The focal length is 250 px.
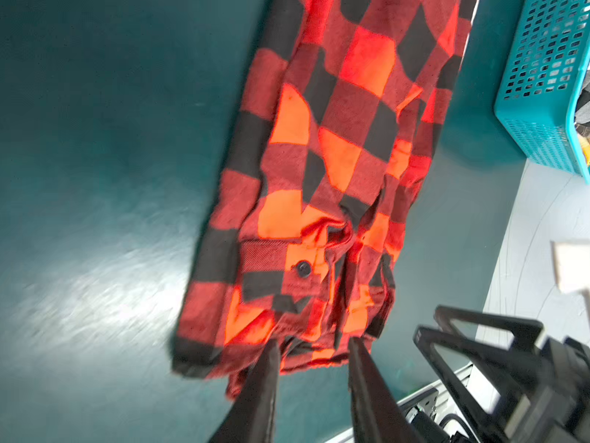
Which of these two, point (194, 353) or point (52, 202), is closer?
point (52, 202)

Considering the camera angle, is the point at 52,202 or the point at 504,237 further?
the point at 504,237

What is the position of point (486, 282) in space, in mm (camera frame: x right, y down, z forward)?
(447, 133, 542)

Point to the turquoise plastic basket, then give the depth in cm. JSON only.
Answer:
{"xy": [538, 96], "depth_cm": 31.2}

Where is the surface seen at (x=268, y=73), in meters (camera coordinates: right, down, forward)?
(-0.017, -0.093, 0.166)

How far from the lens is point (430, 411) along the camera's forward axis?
1.560 ft

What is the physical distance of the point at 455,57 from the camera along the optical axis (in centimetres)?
23.9

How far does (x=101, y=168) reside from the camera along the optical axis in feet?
0.474

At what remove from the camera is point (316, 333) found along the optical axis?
0.719 ft

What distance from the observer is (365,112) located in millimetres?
193

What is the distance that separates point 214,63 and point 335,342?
237 mm

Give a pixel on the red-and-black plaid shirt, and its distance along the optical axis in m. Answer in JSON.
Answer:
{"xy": [328, 153], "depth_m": 0.200}

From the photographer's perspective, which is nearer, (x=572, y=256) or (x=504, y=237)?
(x=572, y=256)

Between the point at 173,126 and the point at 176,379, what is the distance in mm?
172

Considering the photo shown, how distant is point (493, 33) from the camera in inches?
12.78

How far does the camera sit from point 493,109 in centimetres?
36.8

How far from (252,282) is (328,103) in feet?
0.462

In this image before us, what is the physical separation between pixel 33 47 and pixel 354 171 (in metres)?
0.193

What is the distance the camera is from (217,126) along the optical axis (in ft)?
0.560
